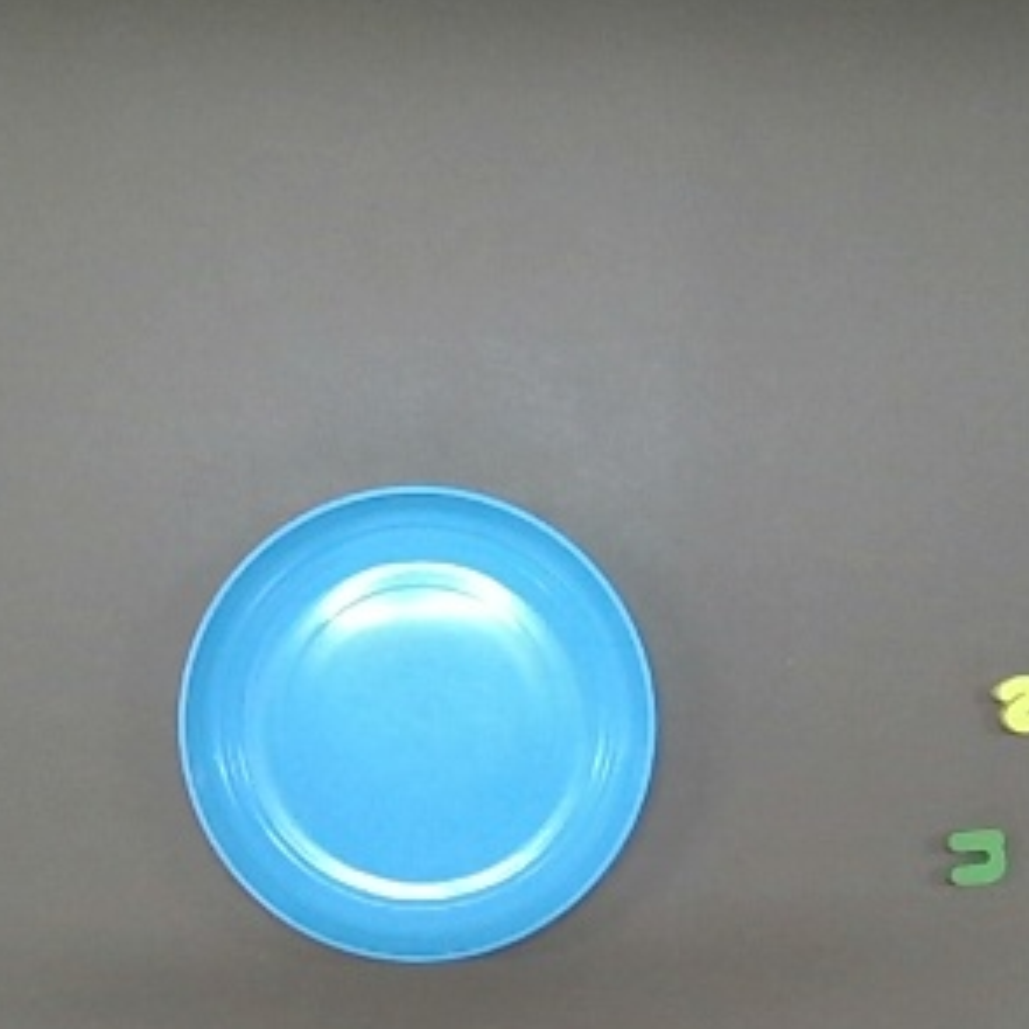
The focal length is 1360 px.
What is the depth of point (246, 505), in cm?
58.7
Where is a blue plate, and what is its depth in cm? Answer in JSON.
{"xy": [418, 729], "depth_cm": 58.1}
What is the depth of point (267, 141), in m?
0.585
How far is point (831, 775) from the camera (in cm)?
58.6
